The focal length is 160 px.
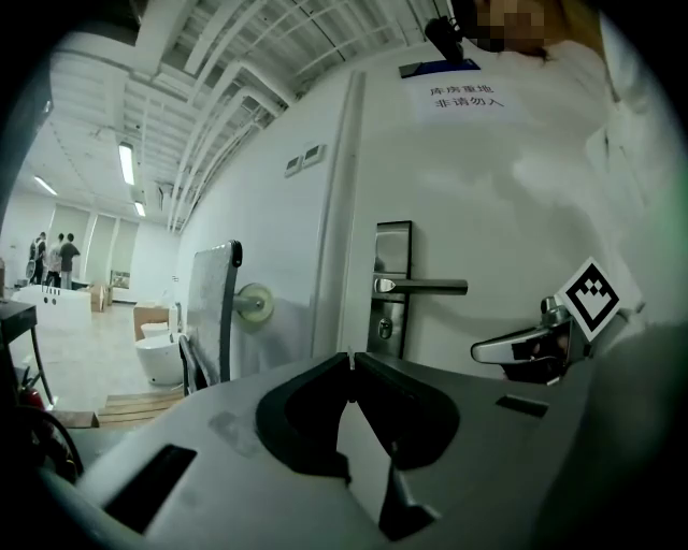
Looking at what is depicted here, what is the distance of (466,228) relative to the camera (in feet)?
0.780

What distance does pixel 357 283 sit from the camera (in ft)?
1.053

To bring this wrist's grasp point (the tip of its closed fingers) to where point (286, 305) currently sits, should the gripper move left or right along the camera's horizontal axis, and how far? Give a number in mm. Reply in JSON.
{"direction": "left", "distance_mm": 191}

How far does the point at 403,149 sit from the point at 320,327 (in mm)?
462

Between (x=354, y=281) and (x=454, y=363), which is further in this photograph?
(x=354, y=281)

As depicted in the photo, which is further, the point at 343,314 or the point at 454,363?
the point at 343,314

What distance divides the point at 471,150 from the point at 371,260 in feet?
1.034

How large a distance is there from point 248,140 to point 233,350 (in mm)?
1742

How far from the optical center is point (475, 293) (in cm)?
22.0

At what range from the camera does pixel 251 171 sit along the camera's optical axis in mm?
869

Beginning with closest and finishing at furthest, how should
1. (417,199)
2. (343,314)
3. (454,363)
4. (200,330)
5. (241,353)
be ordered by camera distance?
(454,363) < (417,199) < (343,314) < (200,330) < (241,353)

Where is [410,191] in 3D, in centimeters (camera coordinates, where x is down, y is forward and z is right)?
(-16.3, 29.5, 12.9)

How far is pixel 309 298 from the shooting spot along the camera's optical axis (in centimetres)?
43.2

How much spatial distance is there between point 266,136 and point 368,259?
4.153 feet

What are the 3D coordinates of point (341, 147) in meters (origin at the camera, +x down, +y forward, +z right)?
(-0.381, 0.423, -0.014)

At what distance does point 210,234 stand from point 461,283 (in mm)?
1721

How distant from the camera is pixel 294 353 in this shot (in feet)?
1.430

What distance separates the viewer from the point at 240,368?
0.610m

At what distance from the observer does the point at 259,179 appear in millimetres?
756

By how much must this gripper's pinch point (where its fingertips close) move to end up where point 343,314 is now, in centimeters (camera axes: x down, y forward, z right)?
(3.8, 23.8, -1.3)

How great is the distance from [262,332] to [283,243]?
1.082 feet

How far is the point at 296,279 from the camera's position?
47.0cm

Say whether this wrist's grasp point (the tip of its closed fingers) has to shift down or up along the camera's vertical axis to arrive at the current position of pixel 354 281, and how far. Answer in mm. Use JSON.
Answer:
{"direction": "up", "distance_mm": 35}

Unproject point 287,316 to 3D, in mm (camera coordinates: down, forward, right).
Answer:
(134, 471, -178)

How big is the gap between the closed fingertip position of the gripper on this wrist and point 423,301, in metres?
0.196

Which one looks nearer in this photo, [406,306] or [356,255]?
[406,306]

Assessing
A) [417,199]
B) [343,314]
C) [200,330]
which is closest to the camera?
[417,199]
